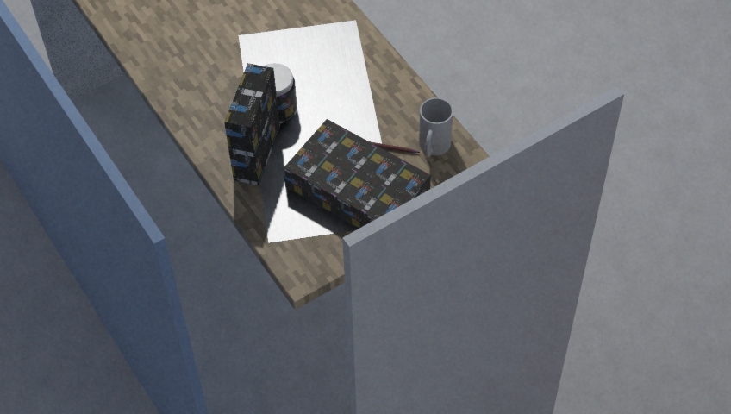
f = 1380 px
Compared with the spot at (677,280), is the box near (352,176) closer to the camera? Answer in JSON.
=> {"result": true}
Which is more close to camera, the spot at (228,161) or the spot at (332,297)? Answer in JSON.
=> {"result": "spot at (228,161)"}
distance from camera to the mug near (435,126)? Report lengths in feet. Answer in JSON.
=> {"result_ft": 9.2}
